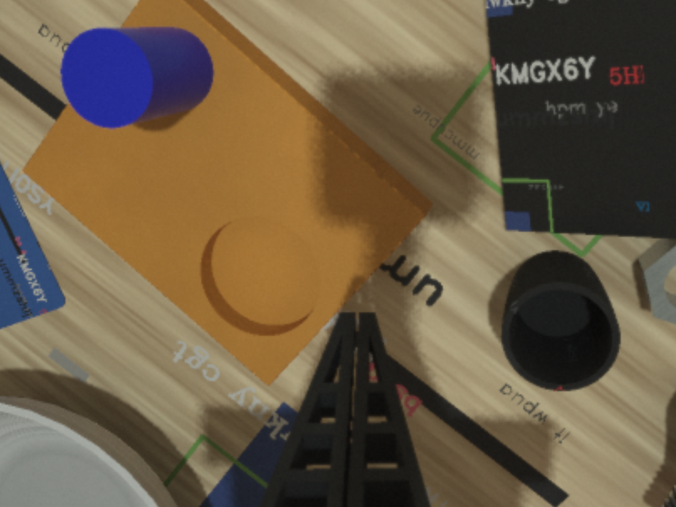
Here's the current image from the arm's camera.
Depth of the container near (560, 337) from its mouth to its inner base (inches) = 1.1
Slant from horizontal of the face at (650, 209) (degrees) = 23
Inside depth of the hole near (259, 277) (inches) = 0.3
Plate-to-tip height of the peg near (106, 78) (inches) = 1.5
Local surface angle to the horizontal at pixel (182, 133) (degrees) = 0
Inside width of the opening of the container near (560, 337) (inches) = 1.1
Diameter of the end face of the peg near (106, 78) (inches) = 1.0
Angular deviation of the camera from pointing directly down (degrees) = 23
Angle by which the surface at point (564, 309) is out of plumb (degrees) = 90
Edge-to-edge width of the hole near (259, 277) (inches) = 1.6
